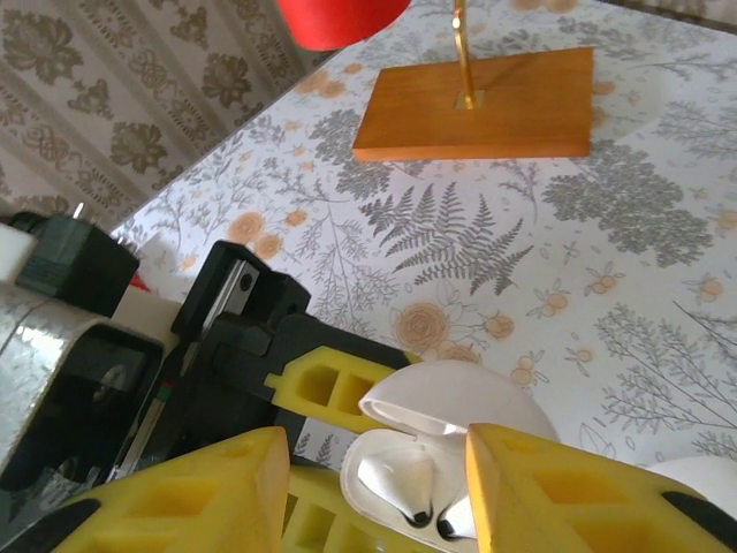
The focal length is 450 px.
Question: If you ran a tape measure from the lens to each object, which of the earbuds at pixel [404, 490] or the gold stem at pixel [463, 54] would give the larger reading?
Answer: the gold stem

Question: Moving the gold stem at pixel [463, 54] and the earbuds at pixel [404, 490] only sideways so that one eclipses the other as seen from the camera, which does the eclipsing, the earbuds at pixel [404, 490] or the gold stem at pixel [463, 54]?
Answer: the earbuds

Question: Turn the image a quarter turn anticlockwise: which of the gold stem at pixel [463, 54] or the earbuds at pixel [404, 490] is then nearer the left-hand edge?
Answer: the gold stem

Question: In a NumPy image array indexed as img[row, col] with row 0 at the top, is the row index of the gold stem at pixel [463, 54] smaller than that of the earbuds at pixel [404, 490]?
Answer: yes

